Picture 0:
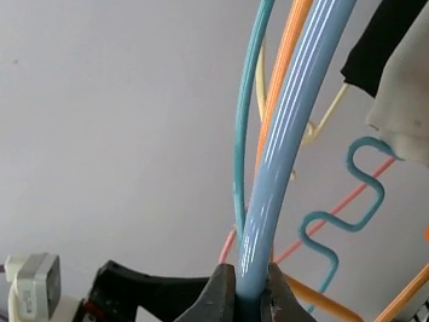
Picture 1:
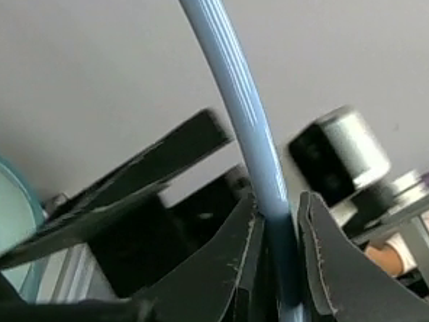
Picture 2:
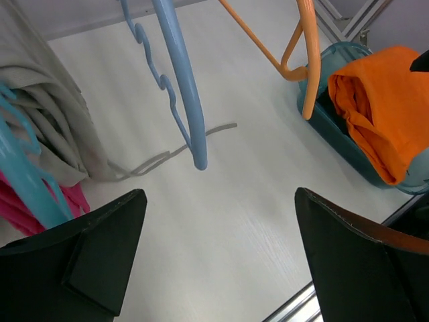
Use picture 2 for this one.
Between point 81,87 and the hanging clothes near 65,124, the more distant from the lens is point 81,87.
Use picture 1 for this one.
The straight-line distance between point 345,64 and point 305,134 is 479 mm.
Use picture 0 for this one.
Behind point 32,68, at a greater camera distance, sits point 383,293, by 106 mm.
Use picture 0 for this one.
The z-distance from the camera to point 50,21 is 601 mm.
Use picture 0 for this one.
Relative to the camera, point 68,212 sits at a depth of 703 mm.
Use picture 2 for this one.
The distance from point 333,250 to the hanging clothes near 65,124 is 263 mm.
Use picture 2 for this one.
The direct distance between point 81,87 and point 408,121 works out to 686 mm.
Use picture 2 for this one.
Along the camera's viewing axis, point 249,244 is 500 mm out.
